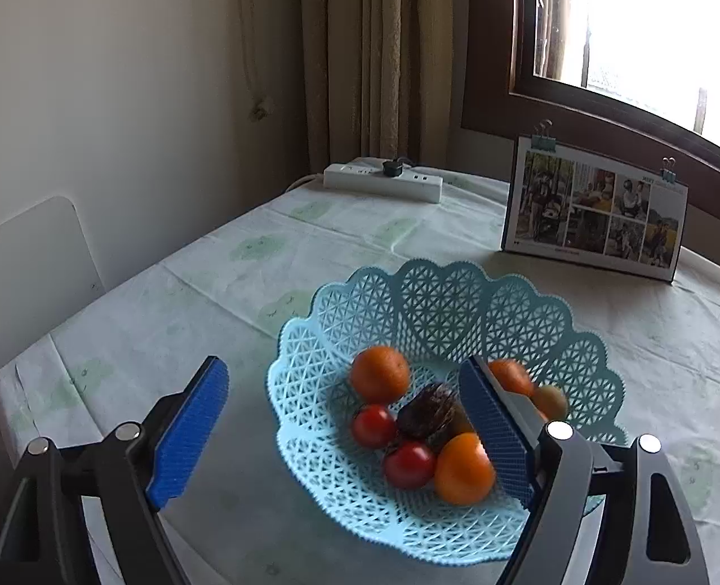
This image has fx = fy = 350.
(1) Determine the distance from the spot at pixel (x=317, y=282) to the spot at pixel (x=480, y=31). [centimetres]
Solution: ~75.7 centimetres.
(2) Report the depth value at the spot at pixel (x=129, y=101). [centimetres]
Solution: ~44.5 centimetres.
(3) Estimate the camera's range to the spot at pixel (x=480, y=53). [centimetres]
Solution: ~65.7 centimetres.
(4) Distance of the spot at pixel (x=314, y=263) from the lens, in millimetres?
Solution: ~359 millimetres.
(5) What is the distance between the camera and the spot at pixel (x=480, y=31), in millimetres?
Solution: ~622 millimetres.
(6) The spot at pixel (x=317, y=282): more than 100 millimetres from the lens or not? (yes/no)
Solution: Yes.
